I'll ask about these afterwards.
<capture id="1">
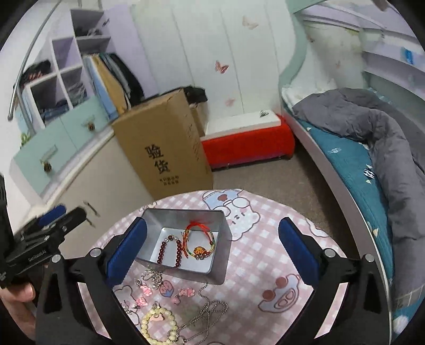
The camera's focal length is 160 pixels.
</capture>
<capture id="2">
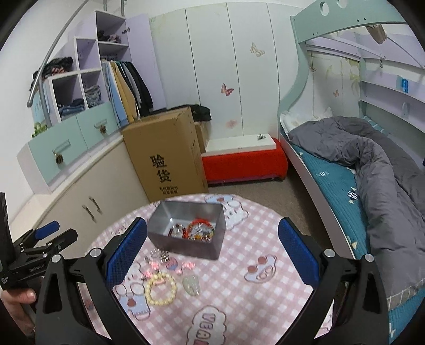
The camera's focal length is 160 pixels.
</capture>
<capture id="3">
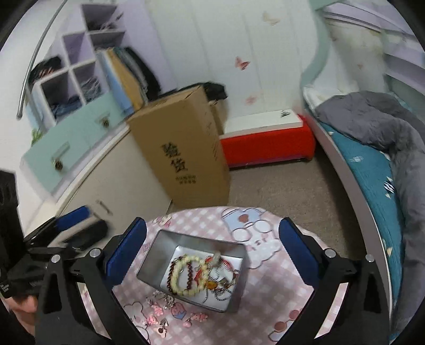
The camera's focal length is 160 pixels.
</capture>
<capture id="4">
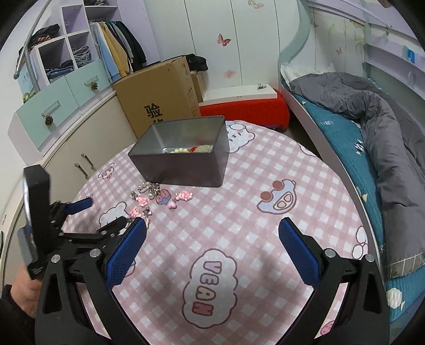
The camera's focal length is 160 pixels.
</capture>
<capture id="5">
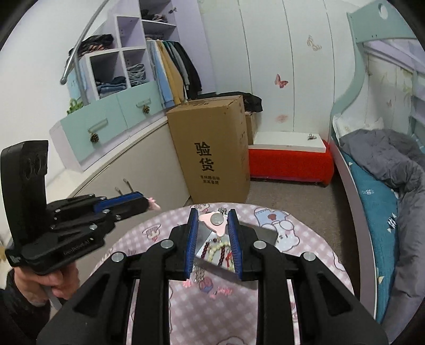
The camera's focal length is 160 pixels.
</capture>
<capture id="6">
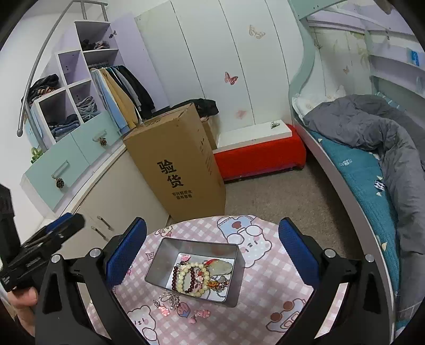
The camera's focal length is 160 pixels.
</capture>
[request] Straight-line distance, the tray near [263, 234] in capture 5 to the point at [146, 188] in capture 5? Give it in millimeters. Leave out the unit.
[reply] 816
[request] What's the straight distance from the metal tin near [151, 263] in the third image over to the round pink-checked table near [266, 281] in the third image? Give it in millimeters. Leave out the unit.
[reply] 177
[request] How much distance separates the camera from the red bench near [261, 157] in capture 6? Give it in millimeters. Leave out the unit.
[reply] 1284
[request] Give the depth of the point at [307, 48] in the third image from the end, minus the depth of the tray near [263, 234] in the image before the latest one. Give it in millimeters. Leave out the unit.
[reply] 746
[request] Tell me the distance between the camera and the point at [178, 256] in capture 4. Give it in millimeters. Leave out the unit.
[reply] 181
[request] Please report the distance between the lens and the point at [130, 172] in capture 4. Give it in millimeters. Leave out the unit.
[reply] 312
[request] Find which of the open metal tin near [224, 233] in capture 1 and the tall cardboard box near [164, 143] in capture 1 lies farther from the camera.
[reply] tall cardboard box
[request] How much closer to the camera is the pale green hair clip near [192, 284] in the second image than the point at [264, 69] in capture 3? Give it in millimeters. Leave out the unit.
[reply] 884
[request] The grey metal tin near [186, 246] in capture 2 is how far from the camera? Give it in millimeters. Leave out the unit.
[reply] 271
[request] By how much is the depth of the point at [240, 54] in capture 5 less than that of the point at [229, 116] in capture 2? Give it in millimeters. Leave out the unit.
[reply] 395
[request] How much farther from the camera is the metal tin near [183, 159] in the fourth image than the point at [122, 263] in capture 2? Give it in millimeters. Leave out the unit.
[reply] 143
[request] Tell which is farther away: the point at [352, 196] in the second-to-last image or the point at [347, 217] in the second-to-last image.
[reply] point at [347, 217] in the second-to-last image
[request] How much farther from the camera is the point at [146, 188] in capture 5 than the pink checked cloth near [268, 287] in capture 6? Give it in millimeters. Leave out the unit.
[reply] 721
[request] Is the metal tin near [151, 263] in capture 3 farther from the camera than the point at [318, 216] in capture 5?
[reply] nope
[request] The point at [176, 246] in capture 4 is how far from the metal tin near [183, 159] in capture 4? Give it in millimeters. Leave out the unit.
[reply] 113
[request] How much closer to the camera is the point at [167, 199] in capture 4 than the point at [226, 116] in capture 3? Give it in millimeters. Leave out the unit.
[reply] 1218
